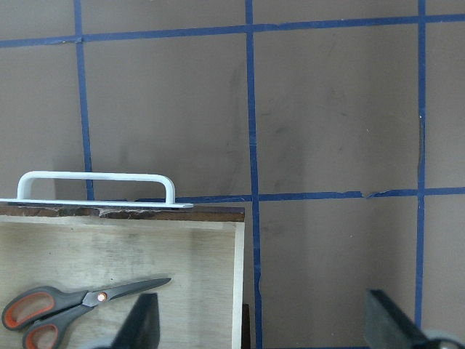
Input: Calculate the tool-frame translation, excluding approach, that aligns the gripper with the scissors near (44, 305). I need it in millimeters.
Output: Left: 225mm / down: 108mm.
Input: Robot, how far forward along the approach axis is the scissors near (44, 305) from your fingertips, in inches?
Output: 8.2in.
